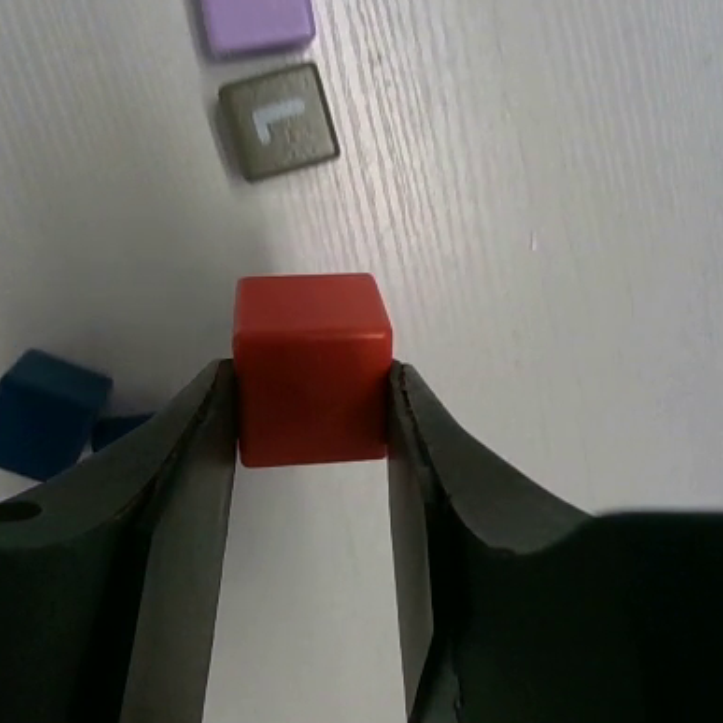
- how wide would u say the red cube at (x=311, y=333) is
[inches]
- roughly 1.2 inches
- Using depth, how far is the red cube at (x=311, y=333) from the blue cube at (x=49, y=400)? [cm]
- roughly 11.8 centimetres
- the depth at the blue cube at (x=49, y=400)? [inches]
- roughly 8.6 inches
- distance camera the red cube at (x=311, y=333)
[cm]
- roughly 13.8 centimetres
